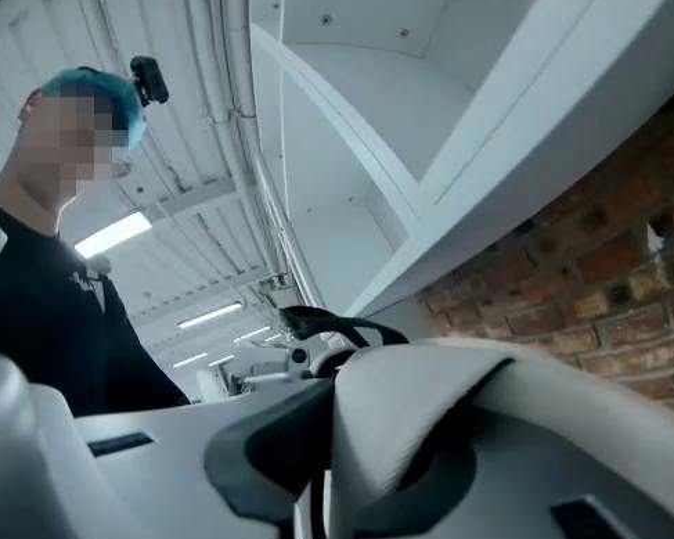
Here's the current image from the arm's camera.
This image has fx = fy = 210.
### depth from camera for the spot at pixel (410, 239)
128 millimetres

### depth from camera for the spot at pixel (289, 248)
585 millimetres

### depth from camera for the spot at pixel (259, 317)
3988 millimetres

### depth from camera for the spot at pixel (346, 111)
138 millimetres

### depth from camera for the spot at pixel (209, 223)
2120 millimetres

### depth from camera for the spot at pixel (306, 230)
554 millimetres

